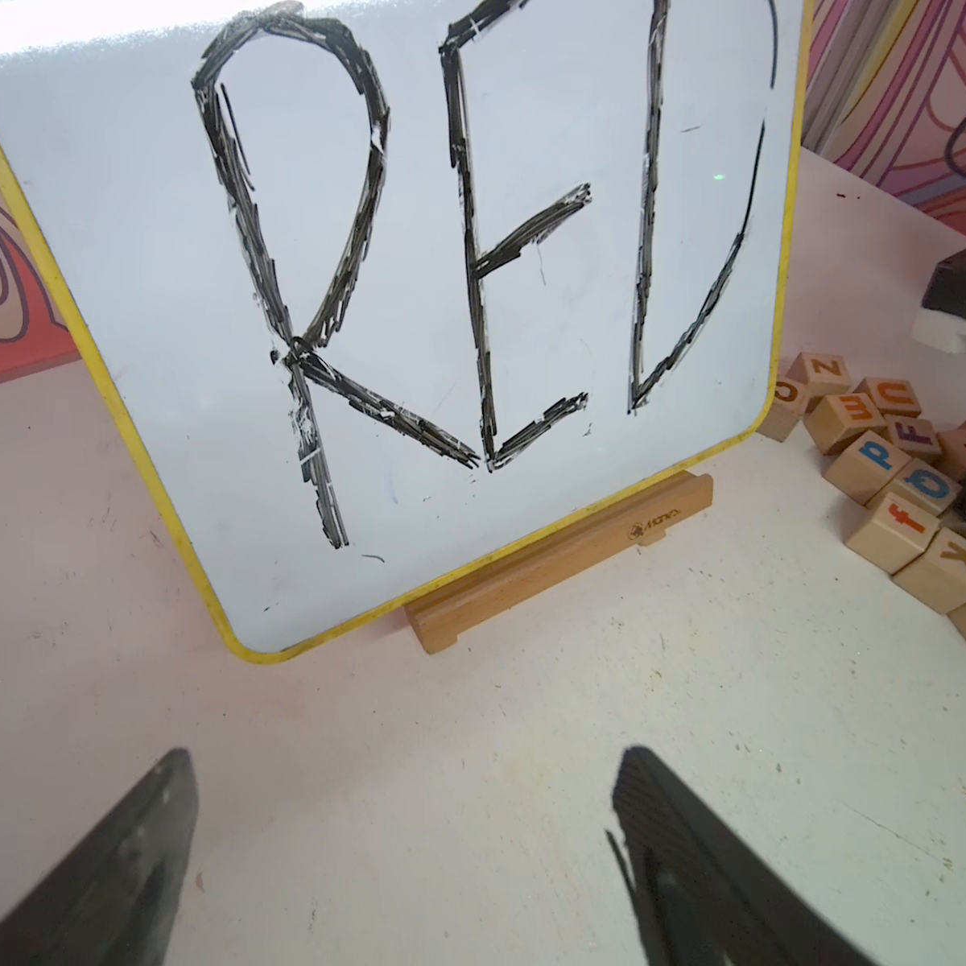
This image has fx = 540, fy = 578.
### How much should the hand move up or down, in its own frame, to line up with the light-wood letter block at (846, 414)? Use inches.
down 1.8 in

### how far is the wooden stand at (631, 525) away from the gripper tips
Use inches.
9.5 in

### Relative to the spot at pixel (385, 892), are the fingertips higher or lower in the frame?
higher

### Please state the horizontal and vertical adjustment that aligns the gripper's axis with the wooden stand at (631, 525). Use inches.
right 4.9 in and down 2.8 in

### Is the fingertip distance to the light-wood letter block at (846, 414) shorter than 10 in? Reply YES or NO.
NO

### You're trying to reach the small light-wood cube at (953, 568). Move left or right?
right

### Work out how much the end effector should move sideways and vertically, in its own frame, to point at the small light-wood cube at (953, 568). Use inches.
right 12.5 in and down 3.9 in

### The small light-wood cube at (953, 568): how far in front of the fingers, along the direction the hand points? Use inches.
7.6 in

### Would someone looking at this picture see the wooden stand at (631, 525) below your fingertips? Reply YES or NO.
NO

